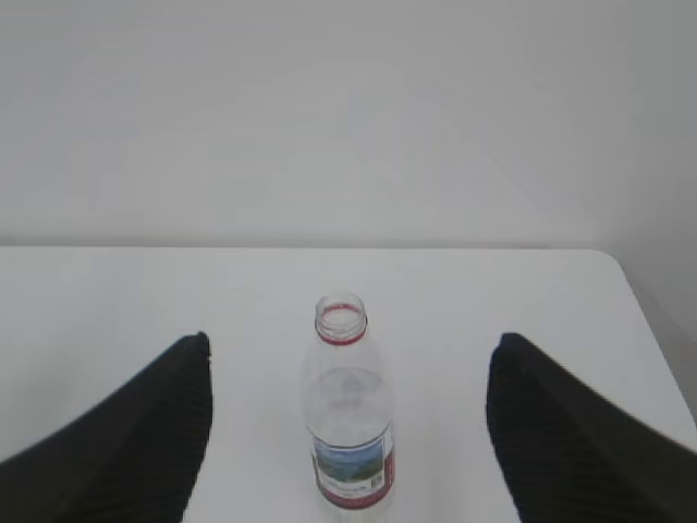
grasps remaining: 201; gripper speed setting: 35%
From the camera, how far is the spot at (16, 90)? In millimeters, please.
584mm.

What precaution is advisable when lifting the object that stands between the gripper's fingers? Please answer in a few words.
Keep it upright and grip gently.

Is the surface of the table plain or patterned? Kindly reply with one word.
Plain

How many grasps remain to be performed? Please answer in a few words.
201 grasps remain.

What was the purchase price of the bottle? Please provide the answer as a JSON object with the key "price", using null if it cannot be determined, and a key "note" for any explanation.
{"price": null, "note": "The purchase price cannot be determined from the photo."}

